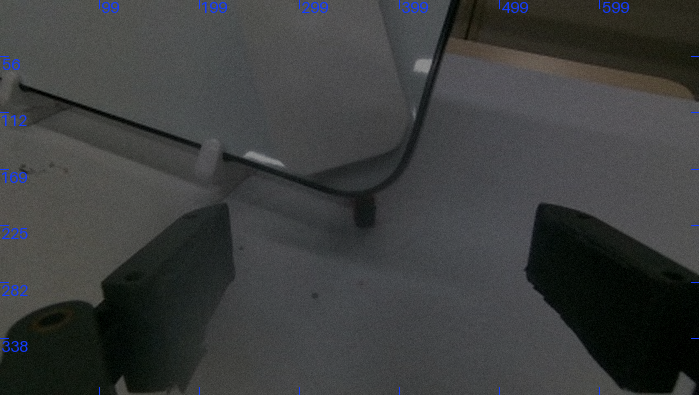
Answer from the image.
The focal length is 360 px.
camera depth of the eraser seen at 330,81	153 millimeters.
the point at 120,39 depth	211 millimeters.
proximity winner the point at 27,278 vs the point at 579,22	The point at 27,278.
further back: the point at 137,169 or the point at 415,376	The point at 137,169.
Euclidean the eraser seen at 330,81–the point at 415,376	126 millimeters.
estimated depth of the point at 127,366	63 millimeters.
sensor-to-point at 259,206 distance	203 millimeters.
